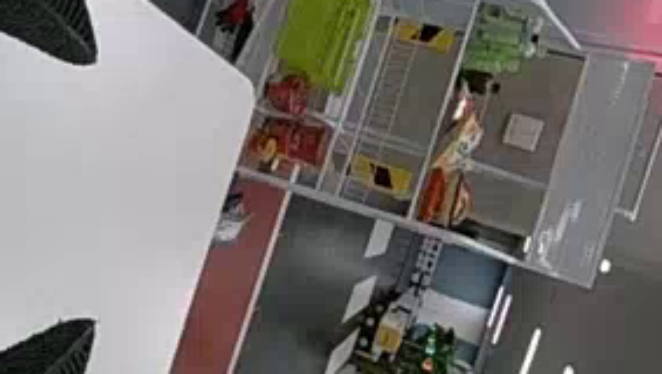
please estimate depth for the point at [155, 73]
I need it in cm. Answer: 39.4cm
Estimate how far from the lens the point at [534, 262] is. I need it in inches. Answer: 61.2in
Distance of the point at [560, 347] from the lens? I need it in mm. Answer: 6719mm
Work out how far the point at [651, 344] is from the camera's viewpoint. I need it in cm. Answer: 418.5cm
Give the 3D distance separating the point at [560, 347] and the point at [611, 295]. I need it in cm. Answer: 150.0cm
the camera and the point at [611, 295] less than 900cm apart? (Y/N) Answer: Y
